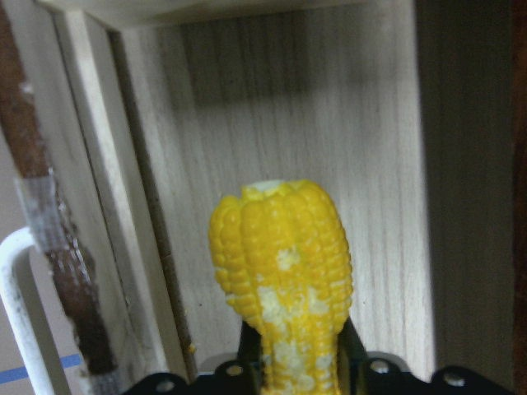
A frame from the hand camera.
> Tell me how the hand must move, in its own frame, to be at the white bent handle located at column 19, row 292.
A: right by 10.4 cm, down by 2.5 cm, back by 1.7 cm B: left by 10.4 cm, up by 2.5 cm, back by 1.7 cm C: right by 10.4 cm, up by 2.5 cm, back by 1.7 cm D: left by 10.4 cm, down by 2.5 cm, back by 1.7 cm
B
